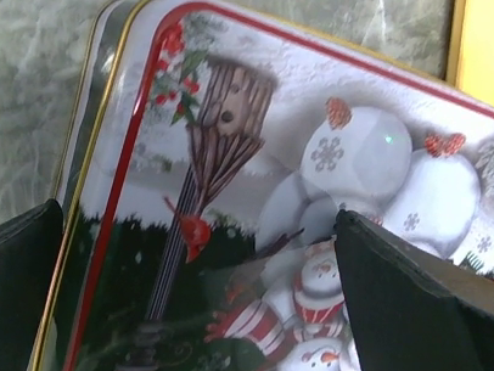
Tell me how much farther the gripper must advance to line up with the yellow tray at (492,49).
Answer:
115 mm
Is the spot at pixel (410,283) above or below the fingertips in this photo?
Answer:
below
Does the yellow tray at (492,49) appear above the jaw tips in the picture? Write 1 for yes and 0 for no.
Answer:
1
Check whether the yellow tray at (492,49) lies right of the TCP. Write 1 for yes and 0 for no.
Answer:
1
